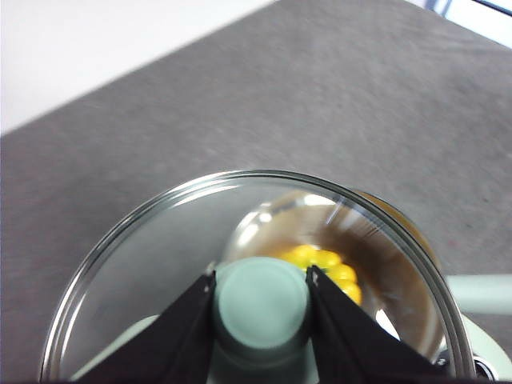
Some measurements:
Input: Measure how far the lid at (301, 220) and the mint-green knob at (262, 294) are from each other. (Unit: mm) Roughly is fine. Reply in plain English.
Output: About 72 mm.
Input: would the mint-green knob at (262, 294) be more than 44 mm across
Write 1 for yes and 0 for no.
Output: 0
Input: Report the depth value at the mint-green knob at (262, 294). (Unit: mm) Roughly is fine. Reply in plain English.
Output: Close to 103 mm.
